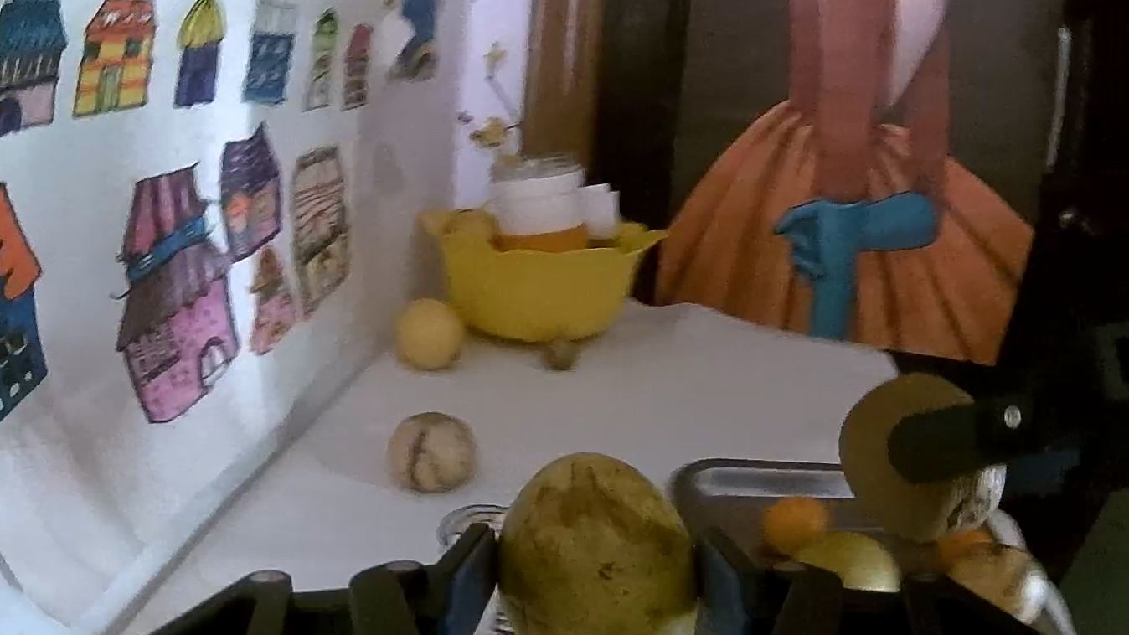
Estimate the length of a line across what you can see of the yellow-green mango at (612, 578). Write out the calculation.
Physical span ≈ 4.5 cm
Opposite edges: (500, 580), (693, 577)
Span in pixels = √((693 − 500)² + (580 − 577)²) = 193 px
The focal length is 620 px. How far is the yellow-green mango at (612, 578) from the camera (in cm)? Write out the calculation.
Distance from the camera = focal length × physical span ÷ span in pixels = 620 × 4.5 ÷ 193 = 14.5 cm
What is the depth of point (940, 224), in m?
0.812
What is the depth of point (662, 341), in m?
0.590
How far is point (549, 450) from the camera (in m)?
0.404
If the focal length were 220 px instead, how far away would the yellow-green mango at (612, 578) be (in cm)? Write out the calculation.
Distance from the camera = focal length × physical span ÷ span in pixels = 220 × 4.5 ÷ 193 = 5.1 cm
